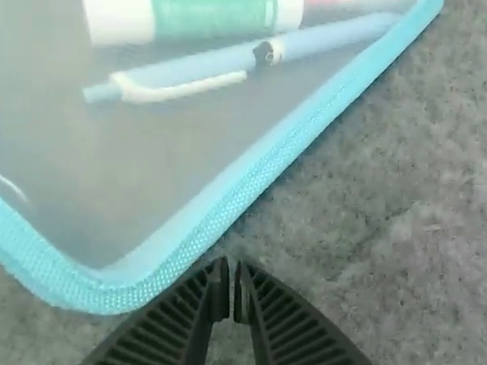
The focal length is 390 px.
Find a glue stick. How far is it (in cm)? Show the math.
Location: (117, 22)
Edges: (87, 23), (300, 23)
Size in pixels = 300 − 87 = 213 px
Actual size ≈ 8.5 cm
Distance from the camera = focal length × actual size / size in pixels = 390 × 8.5 / 213 = 15.6 cm
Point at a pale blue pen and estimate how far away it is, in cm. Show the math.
Location: (209, 70)
Edges: (239, 44), (247, 76)
Size in pixels = √((247 − 239)² + (76 − 44)²) = 33 px
Actual size ≈ 1.4 cm
Distance from the camera = focal length × actual size / size in pixels = 390 × 1.4 / 33 = 16.5 cm
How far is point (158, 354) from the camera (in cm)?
9.1
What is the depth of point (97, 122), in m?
0.140
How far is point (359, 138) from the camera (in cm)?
17.5
